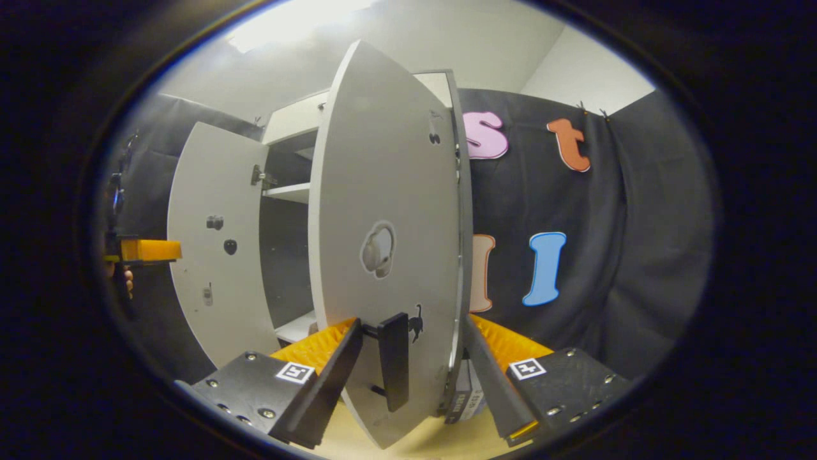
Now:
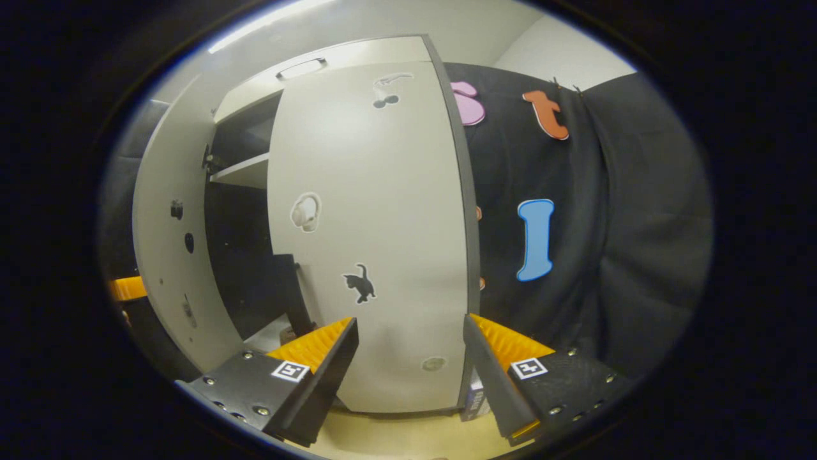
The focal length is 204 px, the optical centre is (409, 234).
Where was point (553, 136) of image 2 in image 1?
[574, 168]
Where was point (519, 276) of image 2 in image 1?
[525, 301]
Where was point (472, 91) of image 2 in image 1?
[497, 122]
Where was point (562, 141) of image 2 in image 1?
[582, 173]
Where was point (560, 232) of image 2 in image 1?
[570, 263]
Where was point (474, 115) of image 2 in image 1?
[497, 148]
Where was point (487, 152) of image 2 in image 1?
[507, 184]
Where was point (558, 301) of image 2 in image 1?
[560, 329]
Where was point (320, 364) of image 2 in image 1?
on the gripper
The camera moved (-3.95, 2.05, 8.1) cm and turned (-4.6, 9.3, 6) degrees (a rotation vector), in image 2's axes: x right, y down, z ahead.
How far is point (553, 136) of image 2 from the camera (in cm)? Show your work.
In image 1: (574, 168)
Lens distortion: too large to triangulate
Depth: about 51.3 cm
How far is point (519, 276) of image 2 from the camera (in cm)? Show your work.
In image 1: (525, 301)
Lens distortion: too large to triangulate
Depth: about 58.9 cm
